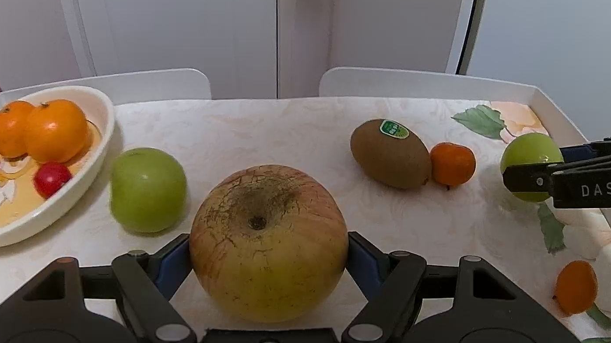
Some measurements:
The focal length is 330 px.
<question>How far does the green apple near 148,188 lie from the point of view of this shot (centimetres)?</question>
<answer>17.7 centimetres.</answer>
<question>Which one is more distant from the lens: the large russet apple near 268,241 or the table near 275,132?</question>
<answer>The table.</answer>
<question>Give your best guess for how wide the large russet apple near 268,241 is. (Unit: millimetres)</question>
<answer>64 millimetres.</answer>
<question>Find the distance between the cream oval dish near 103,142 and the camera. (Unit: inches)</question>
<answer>8.6 inches.</answer>
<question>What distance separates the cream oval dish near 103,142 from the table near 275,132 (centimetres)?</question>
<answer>14.0 centimetres.</answer>
